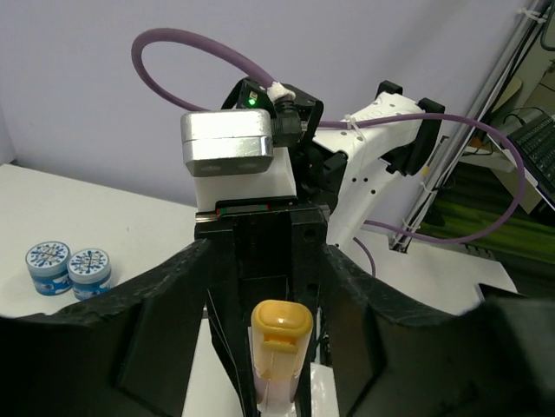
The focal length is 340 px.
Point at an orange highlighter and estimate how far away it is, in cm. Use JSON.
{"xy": [280, 323], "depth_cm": 12.3}
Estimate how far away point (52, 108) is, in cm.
76.5
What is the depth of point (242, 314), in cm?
19.5
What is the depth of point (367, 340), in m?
0.07
